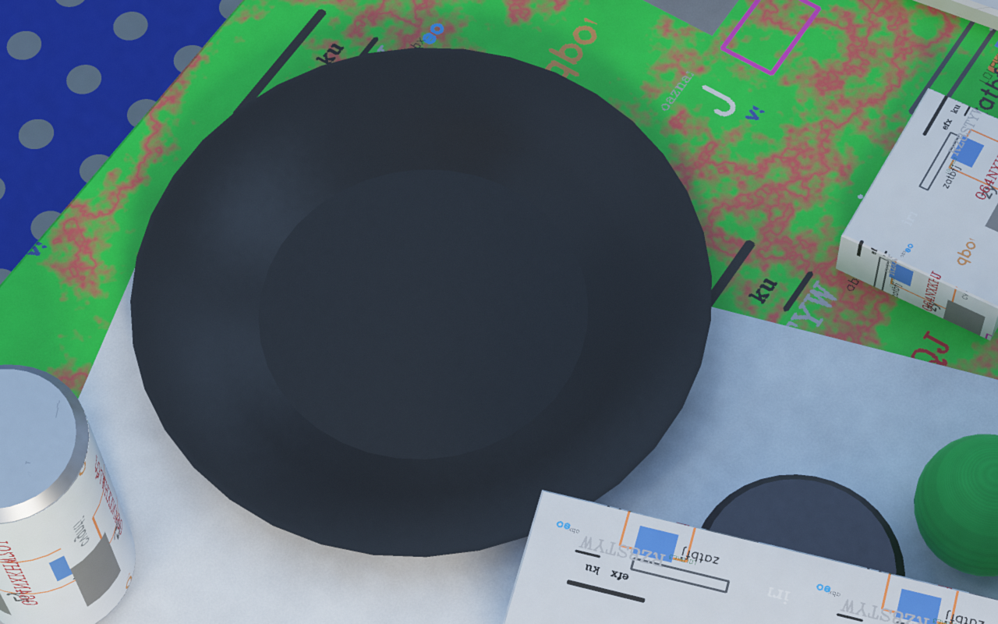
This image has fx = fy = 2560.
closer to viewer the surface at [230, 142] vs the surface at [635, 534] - The surface at [635, 534]
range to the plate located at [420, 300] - 111 centimetres
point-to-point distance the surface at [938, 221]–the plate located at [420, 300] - 23 centimetres
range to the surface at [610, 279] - 111 centimetres
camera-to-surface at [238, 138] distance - 114 centimetres
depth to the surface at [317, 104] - 115 centimetres
